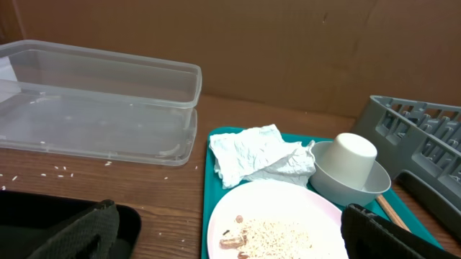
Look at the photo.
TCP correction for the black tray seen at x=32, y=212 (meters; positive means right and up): [-0.19, -0.10]
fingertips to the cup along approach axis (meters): 0.20
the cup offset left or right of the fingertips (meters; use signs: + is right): +0.16
